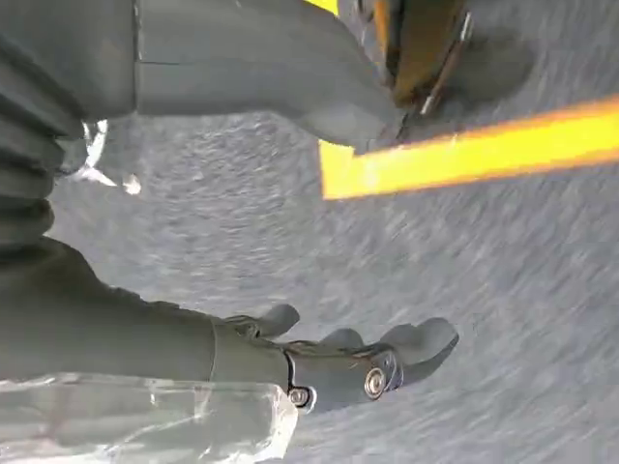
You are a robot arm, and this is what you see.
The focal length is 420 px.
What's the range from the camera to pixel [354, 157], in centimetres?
About 69.4 centimetres from the camera.
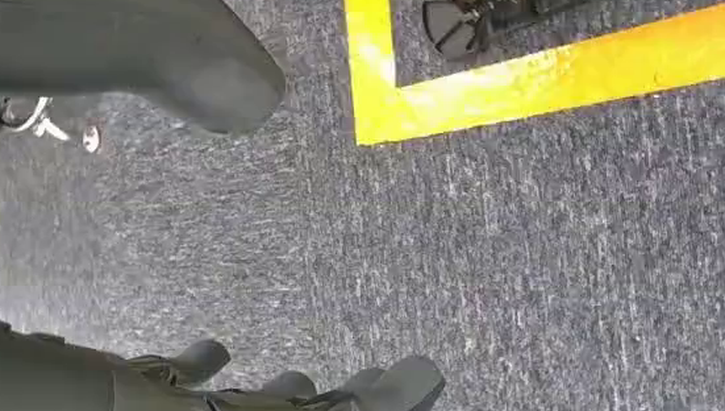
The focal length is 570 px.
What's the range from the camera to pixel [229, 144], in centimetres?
About 81.5 centimetres from the camera.
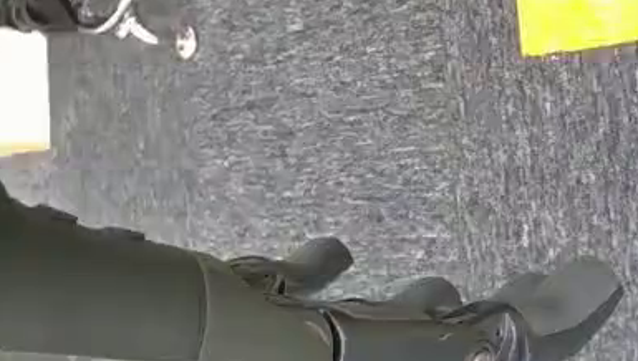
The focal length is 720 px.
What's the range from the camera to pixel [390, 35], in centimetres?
About 78.5 centimetres from the camera.
